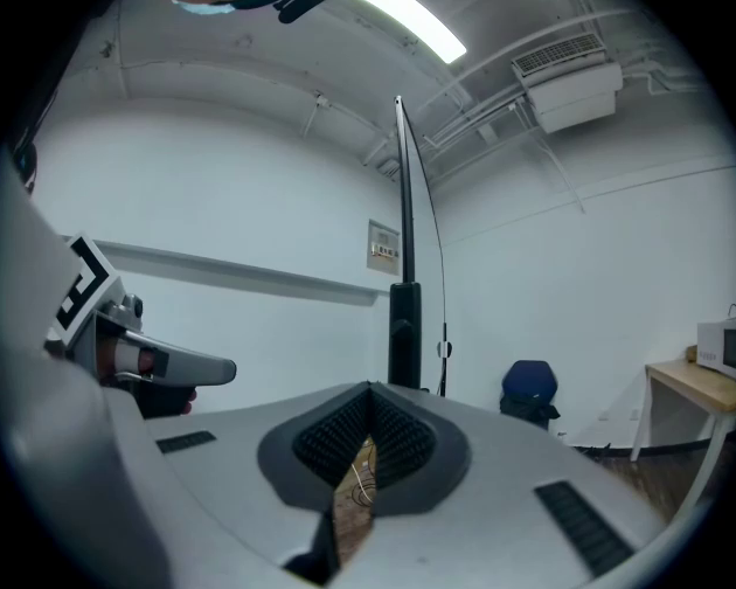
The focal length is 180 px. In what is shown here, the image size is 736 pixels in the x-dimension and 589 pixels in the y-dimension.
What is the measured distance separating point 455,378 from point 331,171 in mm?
2583

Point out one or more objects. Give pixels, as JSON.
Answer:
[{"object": "whiteboard", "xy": [401, 171]}, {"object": "blue chair", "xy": [530, 382]}]

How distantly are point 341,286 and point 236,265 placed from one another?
908mm

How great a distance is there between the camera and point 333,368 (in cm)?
150.4

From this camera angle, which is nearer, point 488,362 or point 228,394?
point 228,394

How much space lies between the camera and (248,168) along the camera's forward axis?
3.655 feet

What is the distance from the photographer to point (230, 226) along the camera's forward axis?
103.1 centimetres

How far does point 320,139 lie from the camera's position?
156.8 cm

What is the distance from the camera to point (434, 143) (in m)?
1.551

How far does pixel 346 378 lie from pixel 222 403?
1.051 metres

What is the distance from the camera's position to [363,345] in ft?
5.657

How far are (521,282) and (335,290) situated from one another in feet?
5.714

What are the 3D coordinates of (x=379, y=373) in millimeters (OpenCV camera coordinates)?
(112, 811, 1720)

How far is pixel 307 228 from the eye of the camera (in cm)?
138.5

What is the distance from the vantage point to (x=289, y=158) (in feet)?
4.385

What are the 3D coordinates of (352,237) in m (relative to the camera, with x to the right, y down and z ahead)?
(-0.151, -0.541, 1.634)

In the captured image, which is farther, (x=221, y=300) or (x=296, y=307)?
(x=296, y=307)

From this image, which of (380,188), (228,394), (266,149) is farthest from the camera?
(380,188)
